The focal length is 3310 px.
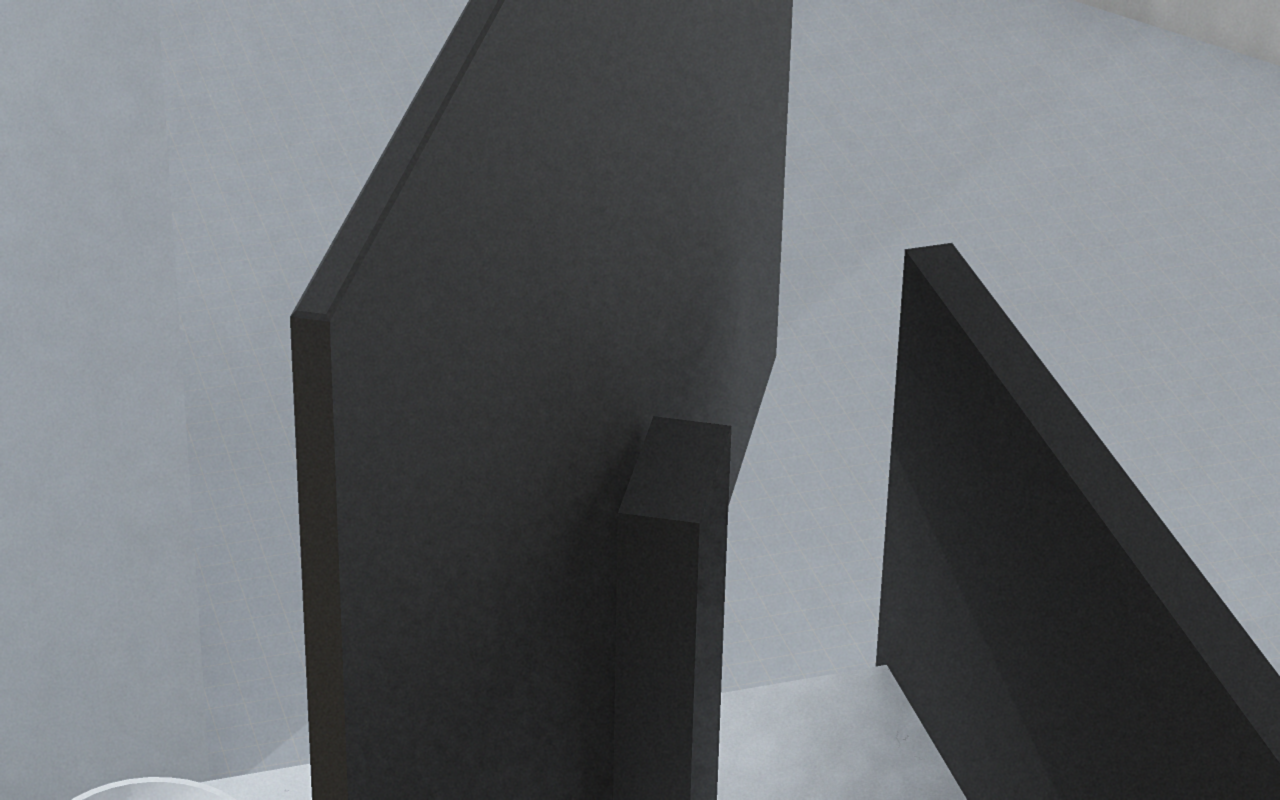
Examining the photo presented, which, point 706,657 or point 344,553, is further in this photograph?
point 706,657

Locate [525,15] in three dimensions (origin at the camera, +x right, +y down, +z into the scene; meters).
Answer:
(-0.027, -0.091, 0.782)

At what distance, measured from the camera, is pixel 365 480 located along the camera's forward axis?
0.68 meters

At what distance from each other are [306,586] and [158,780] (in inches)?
25.37

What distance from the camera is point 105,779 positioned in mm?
2385

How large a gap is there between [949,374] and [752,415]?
0.08 meters

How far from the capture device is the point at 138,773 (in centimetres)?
239.1

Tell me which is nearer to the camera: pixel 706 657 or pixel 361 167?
pixel 706 657

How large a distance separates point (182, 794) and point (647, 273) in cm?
39.2

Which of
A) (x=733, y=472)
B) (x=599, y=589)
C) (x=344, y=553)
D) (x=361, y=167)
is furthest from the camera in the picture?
(x=361, y=167)

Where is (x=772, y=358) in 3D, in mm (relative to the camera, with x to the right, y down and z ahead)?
(54, -17, 1344)

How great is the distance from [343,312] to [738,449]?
634mm

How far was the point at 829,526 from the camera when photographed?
2738 millimetres

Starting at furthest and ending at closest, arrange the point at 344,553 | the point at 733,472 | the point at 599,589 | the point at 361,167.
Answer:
the point at 361,167 > the point at 733,472 > the point at 599,589 > the point at 344,553

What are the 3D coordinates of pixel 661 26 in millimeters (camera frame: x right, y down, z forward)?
(6, -110, 976)

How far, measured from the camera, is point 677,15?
1.00 meters

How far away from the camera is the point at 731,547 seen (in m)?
2.71

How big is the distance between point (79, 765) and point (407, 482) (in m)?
1.71

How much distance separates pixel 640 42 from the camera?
0.94 meters

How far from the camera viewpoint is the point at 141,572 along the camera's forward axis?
2300mm

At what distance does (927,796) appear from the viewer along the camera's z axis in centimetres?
132.5

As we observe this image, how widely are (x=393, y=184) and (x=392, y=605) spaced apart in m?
0.10

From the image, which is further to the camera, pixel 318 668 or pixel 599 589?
pixel 599 589
